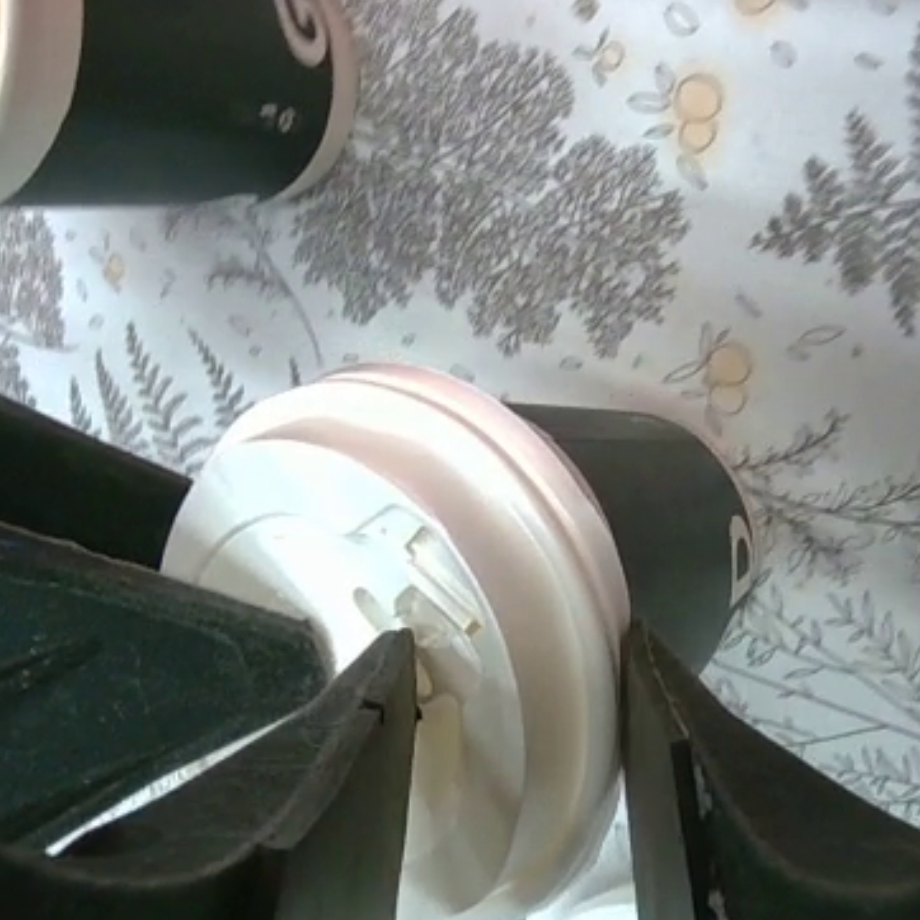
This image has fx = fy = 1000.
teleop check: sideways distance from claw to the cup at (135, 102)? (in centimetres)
left: 8.1
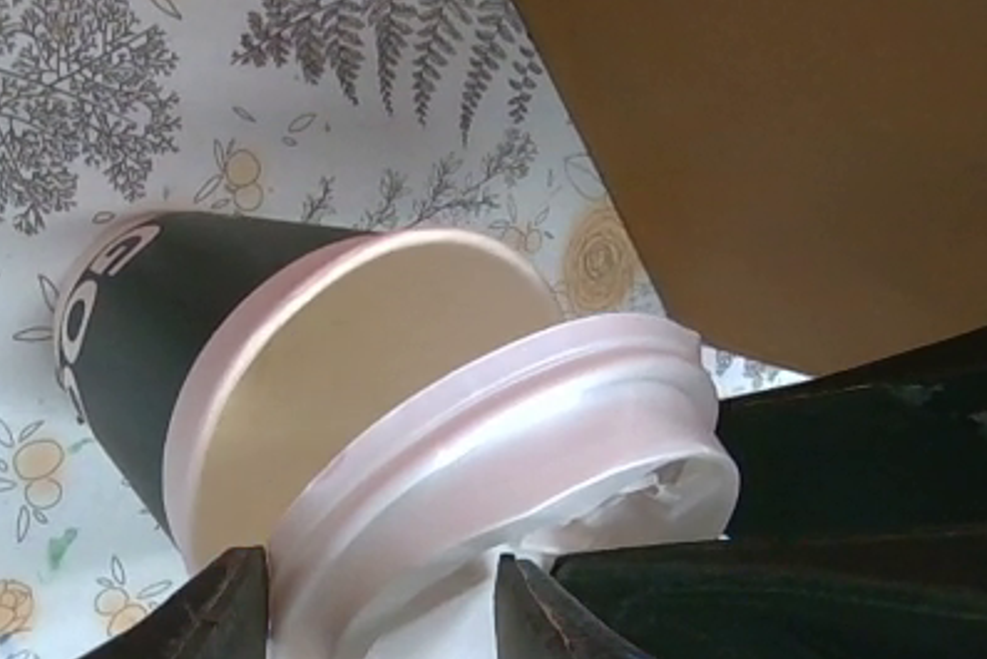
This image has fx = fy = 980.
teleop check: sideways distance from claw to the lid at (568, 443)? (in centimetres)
right: 2.6
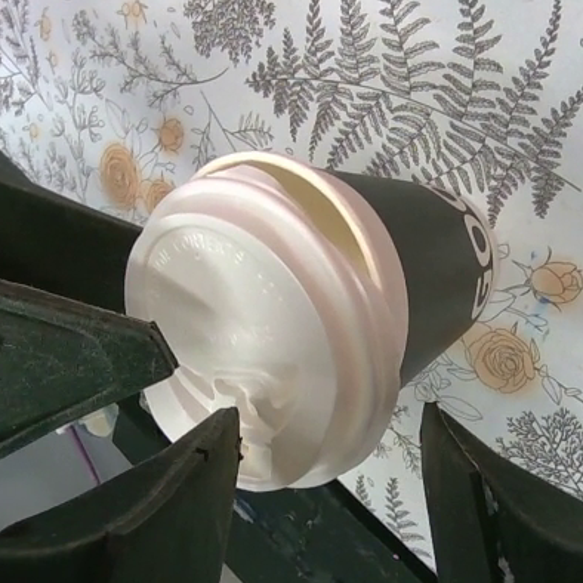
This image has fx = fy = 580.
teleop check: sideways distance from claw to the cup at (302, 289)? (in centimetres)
left: 0.6
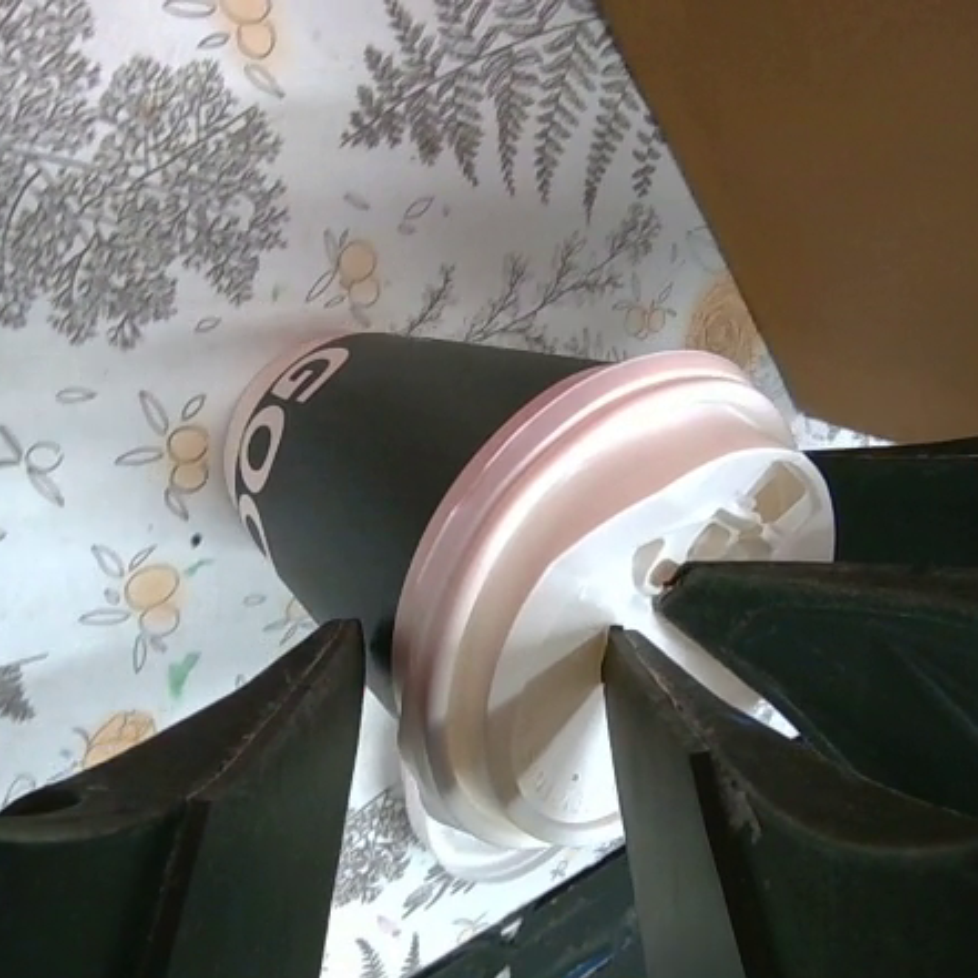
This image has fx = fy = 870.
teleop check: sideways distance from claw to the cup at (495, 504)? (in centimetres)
right: 0.2
